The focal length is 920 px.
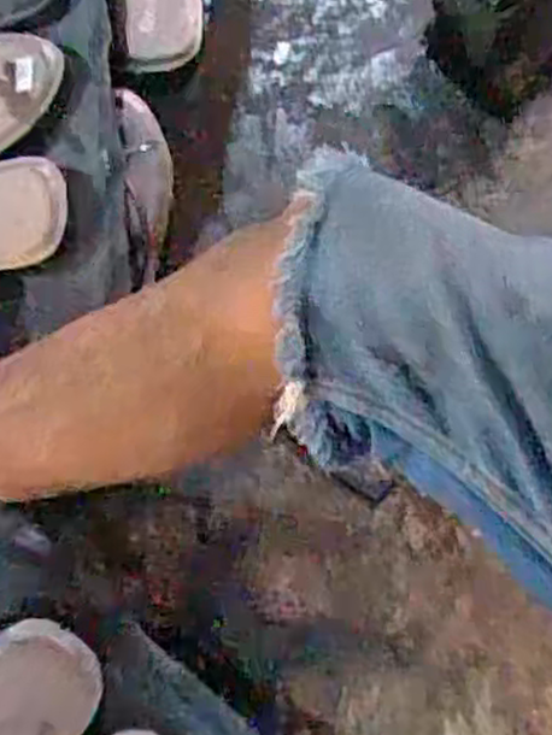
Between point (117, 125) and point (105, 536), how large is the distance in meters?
0.26

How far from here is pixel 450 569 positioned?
583 millimetres

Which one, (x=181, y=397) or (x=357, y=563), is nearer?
(x=181, y=397)

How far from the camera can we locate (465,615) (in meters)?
0.57

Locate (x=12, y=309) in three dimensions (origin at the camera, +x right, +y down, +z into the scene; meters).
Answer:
(-0.160, -0.038, 0.587)

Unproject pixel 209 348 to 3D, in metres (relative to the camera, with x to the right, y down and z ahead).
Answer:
(-0.033, -0.011, 0.480)

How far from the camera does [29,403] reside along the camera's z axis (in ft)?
1.68

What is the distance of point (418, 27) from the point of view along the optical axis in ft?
2.37

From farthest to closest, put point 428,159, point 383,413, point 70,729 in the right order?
point 428,159 → point 70,729 → point 383,413

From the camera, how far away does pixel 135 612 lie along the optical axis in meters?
0.57

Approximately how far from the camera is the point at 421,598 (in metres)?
0.58

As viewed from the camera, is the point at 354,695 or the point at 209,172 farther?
the point at 209,172

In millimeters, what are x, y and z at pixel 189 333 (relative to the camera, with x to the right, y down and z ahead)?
(-44, -19, 487)

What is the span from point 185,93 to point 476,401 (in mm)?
356

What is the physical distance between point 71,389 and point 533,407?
241mm

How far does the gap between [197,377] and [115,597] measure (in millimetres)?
161

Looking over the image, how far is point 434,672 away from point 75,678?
20.5 centimetres

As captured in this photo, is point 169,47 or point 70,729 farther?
point 169,47

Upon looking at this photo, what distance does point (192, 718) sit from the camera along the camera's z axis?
563 millimetres

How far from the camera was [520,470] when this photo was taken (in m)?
0.42

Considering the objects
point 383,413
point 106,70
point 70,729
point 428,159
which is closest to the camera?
point 383,413

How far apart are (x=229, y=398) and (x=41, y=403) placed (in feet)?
0.34

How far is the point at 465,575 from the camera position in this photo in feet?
1.90
